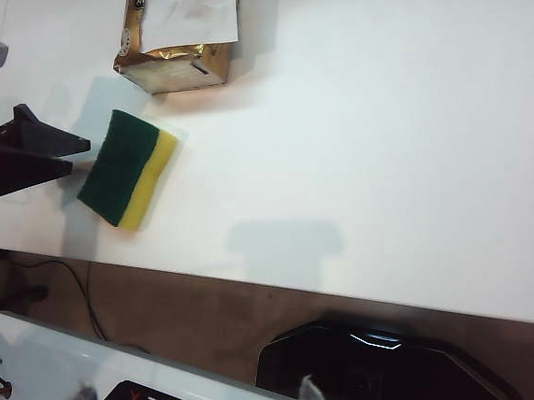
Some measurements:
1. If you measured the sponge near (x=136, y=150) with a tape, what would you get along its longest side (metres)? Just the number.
0.101
